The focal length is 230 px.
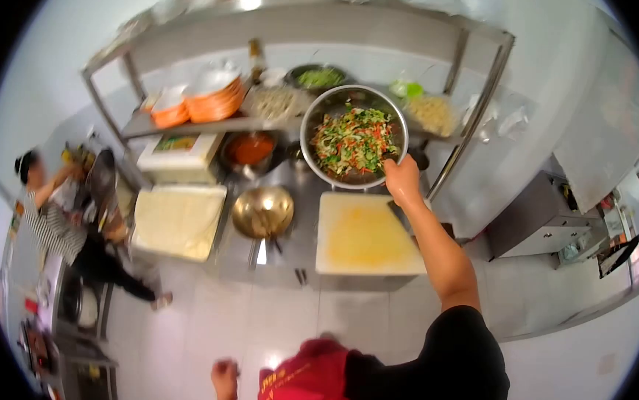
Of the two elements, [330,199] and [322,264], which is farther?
[330,199]

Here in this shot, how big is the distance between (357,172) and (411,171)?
0.148m

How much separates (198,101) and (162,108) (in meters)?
0.176

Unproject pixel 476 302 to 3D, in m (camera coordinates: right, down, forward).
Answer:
(0.273, 0.177, 0.295)

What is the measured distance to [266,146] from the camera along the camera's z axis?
2.948 ft

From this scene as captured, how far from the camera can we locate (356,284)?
1.409 m

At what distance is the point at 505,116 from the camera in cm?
72.3

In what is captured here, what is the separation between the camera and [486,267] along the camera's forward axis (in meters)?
1.720

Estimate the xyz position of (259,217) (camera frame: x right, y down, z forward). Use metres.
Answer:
(-0.240, 0.067, 0.880)

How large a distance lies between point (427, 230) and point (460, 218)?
124.9 cm

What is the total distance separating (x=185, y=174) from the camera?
0.897m

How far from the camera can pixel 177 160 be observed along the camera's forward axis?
32.76 inches

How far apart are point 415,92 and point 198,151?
0.893m

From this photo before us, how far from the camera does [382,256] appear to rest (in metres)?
0.844

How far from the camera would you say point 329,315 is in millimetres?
1395

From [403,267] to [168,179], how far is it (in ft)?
3.754

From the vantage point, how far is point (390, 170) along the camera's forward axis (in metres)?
0.427

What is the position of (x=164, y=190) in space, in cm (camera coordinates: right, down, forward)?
(-74.0, -5.0, 89.7)

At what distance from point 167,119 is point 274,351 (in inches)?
58.93
